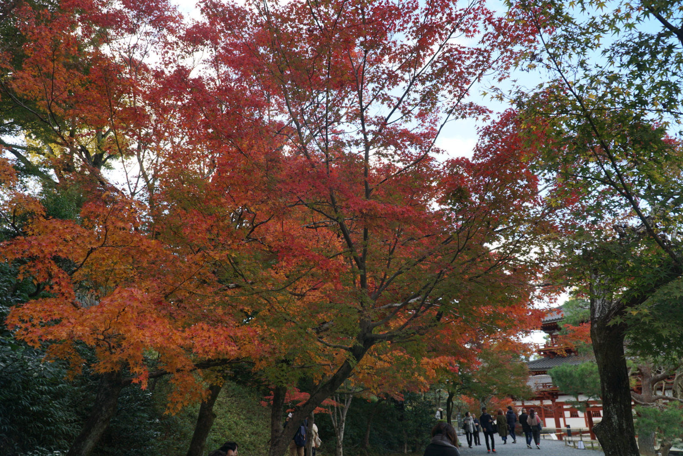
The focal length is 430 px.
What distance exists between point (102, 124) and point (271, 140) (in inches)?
186

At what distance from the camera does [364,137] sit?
8062mm

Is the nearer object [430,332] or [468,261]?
[468,261]

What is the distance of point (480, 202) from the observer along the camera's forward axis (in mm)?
7234

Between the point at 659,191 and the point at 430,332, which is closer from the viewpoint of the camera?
the point at 659,191

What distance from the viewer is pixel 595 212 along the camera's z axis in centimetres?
682

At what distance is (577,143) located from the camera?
266 inches

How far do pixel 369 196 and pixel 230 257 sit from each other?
9.33ft

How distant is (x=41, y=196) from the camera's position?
13695mm

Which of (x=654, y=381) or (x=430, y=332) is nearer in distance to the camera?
(x=430, y=332)

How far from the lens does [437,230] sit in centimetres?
803

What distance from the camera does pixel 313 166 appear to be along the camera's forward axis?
753cm

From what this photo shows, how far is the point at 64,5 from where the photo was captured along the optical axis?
1082 centimetres

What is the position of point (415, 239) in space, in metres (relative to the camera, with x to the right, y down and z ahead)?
(1.45, 0.23, 8.38)

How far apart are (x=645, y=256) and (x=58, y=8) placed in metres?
17.4

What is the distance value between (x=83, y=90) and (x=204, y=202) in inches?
166

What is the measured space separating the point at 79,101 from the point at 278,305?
22.6ft

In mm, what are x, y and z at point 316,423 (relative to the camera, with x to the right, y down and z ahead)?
(-1130, 8936, 19562)

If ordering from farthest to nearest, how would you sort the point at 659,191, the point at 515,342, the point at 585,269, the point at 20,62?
the point at 515,342 → the point at 20,62 → the point at 585,269 → the point at 659,191

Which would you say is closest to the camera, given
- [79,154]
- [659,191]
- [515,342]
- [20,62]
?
[659,191]

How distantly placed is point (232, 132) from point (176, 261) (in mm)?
2665

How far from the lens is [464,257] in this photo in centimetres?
771

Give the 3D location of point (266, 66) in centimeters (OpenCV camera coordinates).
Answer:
(-148, -318, 844)
